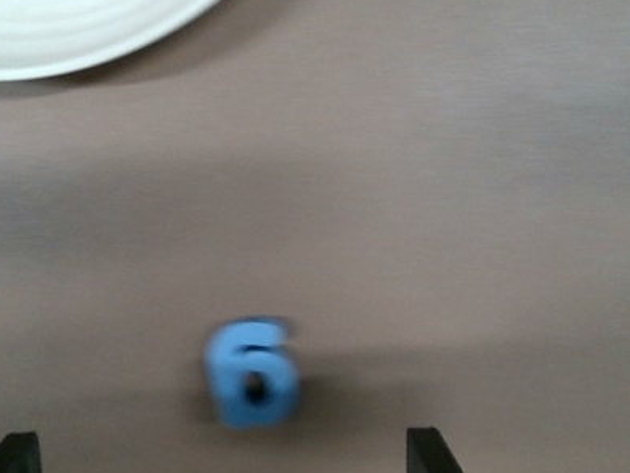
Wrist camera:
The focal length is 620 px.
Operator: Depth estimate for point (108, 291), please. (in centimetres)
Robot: 19.3 centimeters.
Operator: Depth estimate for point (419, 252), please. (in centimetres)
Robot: 19.1 centimeters.
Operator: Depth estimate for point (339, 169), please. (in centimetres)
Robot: 18.8 centimeters.
